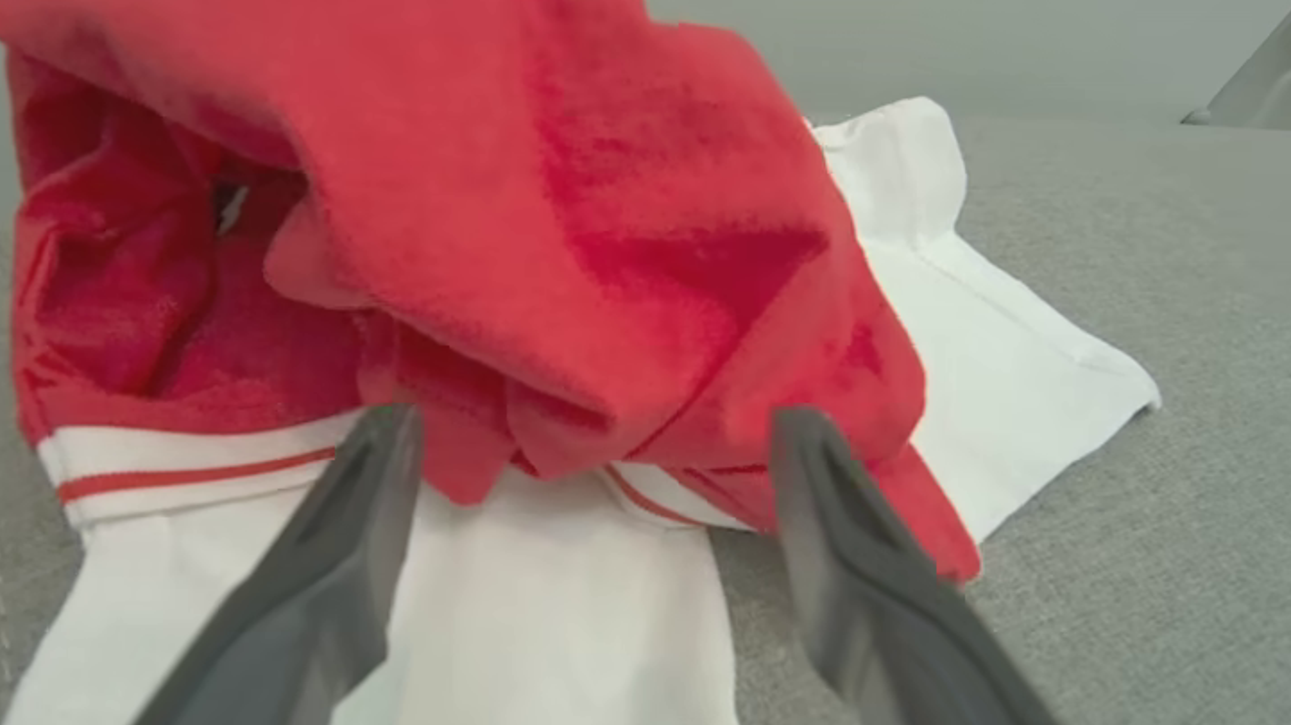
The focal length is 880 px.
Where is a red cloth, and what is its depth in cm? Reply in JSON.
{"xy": [536, 249], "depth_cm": 14.8}
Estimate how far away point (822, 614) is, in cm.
8.7
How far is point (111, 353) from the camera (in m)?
0.17
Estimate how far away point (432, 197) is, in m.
0.14
